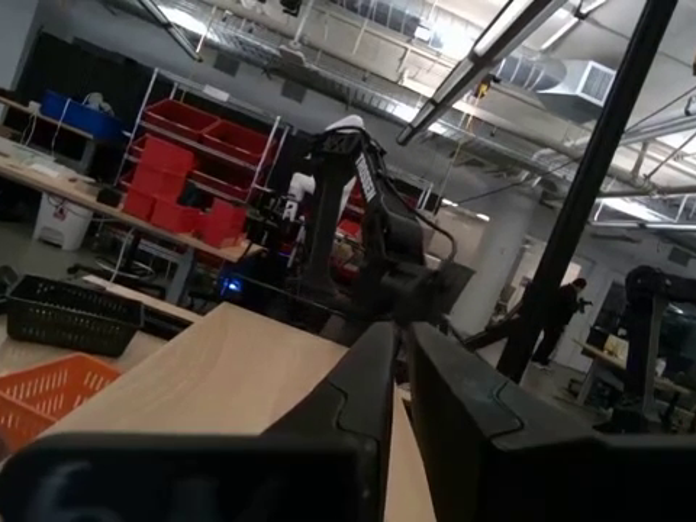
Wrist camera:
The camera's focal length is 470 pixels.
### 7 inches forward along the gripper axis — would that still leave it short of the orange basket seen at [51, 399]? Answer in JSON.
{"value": true}

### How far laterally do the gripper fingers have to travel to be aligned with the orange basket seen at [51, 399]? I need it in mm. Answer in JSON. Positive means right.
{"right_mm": -296}

